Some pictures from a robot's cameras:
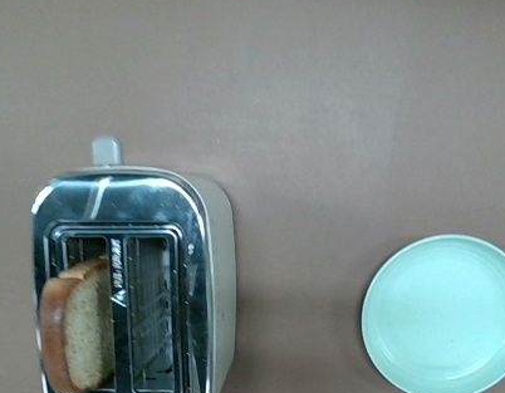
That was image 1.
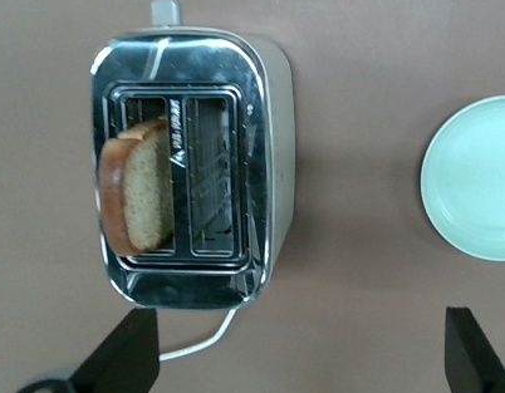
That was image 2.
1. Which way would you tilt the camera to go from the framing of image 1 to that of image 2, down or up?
down
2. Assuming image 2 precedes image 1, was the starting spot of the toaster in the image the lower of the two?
no
